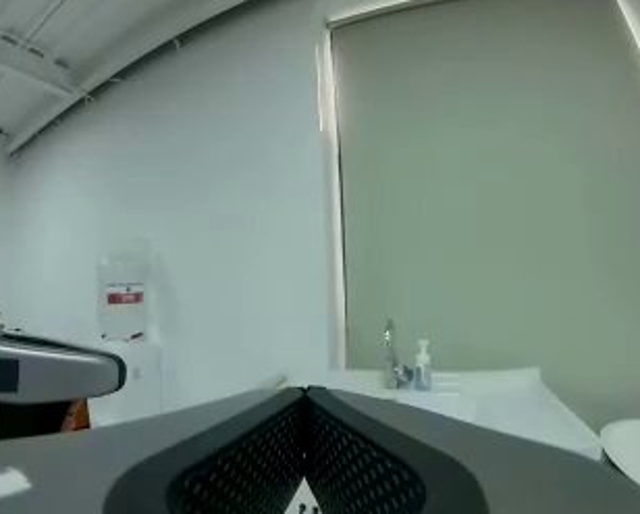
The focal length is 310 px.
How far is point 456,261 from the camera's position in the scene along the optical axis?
1200 mm

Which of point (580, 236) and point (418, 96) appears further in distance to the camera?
point (418, 96)

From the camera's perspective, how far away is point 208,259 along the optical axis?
1469 millimetres

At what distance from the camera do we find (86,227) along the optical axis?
6.514 ft

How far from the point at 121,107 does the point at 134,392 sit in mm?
1944

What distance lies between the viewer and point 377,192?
133.9 centimetres

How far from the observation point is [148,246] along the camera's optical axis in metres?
1.65

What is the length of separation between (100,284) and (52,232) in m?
1.49

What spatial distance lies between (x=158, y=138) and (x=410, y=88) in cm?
145.8

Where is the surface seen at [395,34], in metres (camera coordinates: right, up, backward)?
(0.385, 1.102, -1.328)

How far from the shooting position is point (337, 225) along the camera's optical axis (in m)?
1.36

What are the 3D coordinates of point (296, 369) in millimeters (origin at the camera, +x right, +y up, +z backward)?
(-97, -463, -1254)

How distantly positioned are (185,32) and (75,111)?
1.50 meters

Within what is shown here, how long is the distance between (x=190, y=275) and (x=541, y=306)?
61.97 inches

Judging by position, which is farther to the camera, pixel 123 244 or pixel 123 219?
pixel 123 219

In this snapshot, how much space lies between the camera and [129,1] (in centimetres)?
141.2

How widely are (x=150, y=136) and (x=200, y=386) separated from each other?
4.932ft

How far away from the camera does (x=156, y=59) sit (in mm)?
1804

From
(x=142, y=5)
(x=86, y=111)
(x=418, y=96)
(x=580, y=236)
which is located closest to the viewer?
(x=580, y=236)

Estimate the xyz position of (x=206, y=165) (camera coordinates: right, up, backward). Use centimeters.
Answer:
(-58.4, 46.9, -151.5)

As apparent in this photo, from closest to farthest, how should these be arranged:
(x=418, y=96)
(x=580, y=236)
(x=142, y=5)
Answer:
1. (x=580, y=236)
2. (x=418, y=96)
3. (x=142, y=5)

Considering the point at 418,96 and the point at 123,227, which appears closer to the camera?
the point at 418,96

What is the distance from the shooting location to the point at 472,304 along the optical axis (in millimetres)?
1166
